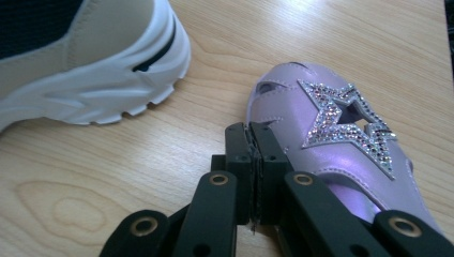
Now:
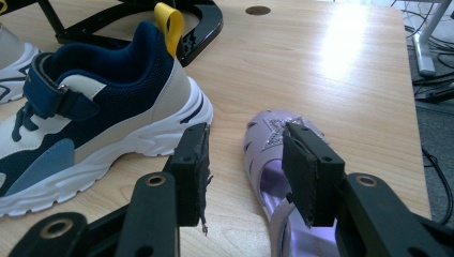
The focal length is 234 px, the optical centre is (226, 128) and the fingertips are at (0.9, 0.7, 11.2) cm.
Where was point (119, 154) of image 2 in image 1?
[7, 122]
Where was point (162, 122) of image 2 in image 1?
[94, 69]
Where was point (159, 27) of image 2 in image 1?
out of view
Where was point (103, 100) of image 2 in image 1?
out of view
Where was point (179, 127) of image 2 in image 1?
[131, 79]
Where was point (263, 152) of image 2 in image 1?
[306, 151]
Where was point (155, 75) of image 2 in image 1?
out of view
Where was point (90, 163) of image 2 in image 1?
out of view
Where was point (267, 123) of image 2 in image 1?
[306, 91]
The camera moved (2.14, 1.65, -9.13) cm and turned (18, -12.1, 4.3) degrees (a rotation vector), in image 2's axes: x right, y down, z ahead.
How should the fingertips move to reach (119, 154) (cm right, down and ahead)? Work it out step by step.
Match in image 1: (7, 122)
Lens distortion: small
With the camera's turn undone = (7, 122) rotated by (-18, 12.1, -4.3) degrees = (80, 206)
Shift in y = 206 − 154 = 52 px
Pixels from centre = 206 − 128 = 78 px
Depth = (focal length × move down − pixels from centre × move ahead) ÷ shift = (234 × 1.65 − 78 × (-9.13)) ÷ 52 = (386.1 − (-712.14)) ÷ 52 = 1098.24 ÷ 52 = 21.1 cm
Right of the camera = (x − centre x) × depth ÷ focal length = (119 − 226) × 21.1 ÷ 234 = -9.6 cm
Down from the camera = (y − centre y) × depth ÷ focal length = (154 − 128) × 21.1 ÷ 234 = 2.3 cm
Offset = (right, down, depth) − fingertips = (-9.6, 2.3, 21.1) − (0.9, 0.7, 11.2) = (-10.5, 1.6, 9.9) cm
Would closing now pinch that exact spot? no
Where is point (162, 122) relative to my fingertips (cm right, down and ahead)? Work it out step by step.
Match in image 1: (94, 69)
Lens distortion: small
With the camera's turn undone = (94, 69) rotated by (-18, 12.1, -4.3) degrees = (154, 153)
Shift in y = 153 − 122 = 31 px
Pixels from centre = 153 − 128 = 25 px
Depth = (focal length × move down − pixels from centre × move ahead) ÷ shift = (234 × 1.65 − 25 × (-9.13)) ÷ 31 = (386.1 − (-228.25)) ÷ 31 = 614.35 ÷ 31 = 19.8 cm
Right of the camera = (x − centre x) × depth ÷ focal length = (162 − 226) × 19.8 ÷ 234 = -5.4 cm
Down from the camera = (y − centre y) × depth ÷ focal length = (122 − 128) × 19.8 ÷ 234 = -0.5 cm
Offset = (right, down, depth) − fingertips = (-5.4, -0.5, 19.8) − (0.9, 0.7, 11.2) = (-6.3, -1.2, 8.6) cm
Would closing now pinch that exact spot? no
